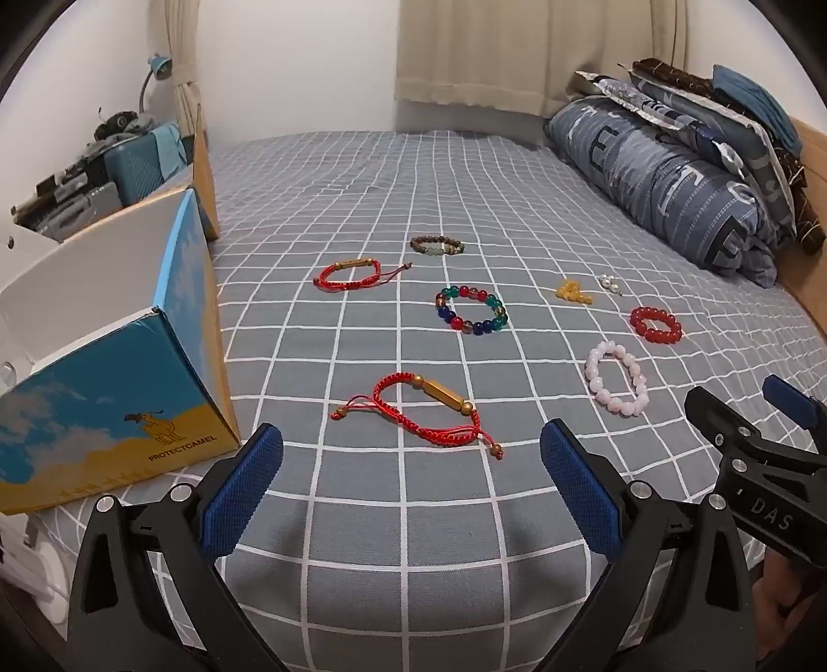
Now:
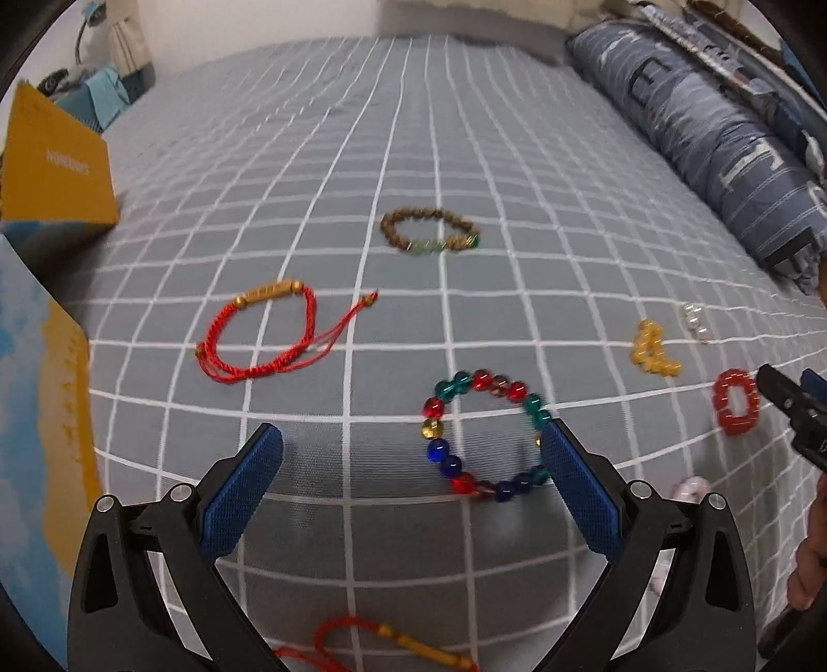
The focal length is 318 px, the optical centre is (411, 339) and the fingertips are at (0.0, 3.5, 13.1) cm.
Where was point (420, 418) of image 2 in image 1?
[434, 302]
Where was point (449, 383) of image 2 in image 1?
[448, 289]
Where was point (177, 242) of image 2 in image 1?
[282, 245]
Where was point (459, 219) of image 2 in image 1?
[452, 241]
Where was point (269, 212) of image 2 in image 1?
[342, 237]
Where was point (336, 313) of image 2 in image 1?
[391, 270]
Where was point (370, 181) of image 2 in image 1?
[402, 226]
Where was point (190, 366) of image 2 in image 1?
[307, 288]
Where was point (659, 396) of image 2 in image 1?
[576, 310]
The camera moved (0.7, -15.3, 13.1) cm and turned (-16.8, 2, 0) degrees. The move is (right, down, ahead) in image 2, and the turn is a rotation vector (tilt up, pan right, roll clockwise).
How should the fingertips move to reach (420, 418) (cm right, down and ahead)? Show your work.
In image 1: (434, 302)
Lens distortion: small
With the camera's turn undone = (434, 302) rotated by (16.8, -2, 0) degrees = (424, 201)
Shift in y = 201 − 418 = -217 px
Pixels from centre = 201 − 339 = -138 px
Depth = (focal length × move down − pixels from centre × move ahead) ÷ shift = (318 × (-15.3) − (-138) × 13.1) ÷ (-217) = (-4865.4 − (-1807.8)) ÷ (-217) = -3057.6 ÷ (-217) = 14.1 cm
Right of the camera = (x − centre x) × depth ÷ focal length = (420 − 411) × 14.1 ÷ 318 = 0.4 cm
Down from the camera = (y − centre y) × depth ÷ focal length = (418 − 339) × 14.1 ÷ 318 = 3.5 cm
From the fingertips = (right, down, depth) − fingertips = (0.4, 3.5, 14.1) − (0.0, 3.5, 13.1) = (0.4, 0.0, 1.0) cm
Would the fingertips close on that exact spot? maybe
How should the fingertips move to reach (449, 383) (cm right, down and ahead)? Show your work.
In image 1: (448, 289)
Lens distortion: small
With the camera's turn undone = (448, 289) rotated by (16.8, -2, 0) degrees = (440, 186)
Shift in y = 186 − 383 = -197 px
Pixels from centre = 186 − 339 = -153 px
Depth = (focal length × move down − pixels from centre × move ahead) ÷ shift = (318 × (-15.3) − (-153) × 13.1) ÷ (-197) = (-4865.4 − (-2004.3)) ÷ (-197) = -2861.1 ÷ (-197) = 14.5 cm
Right of the camera = (x − centre x) × depth ÷ focal length = (449 − 411) × 14.5 ÷ 318 = 1.7 cm
Down from the camera = (y − centre y) × depth ÷ focal length = (383 − 339) × 14.5 ÷ 318 = 2.0 cm
From the fingertips = (right, down, depth) − fingertips = (1.7, 2.0, 14.5) − (0.0, 3.5, 13.1) = (1.7, -1.5, 1.4) cm
Would the fingertips close on that exact spot? no
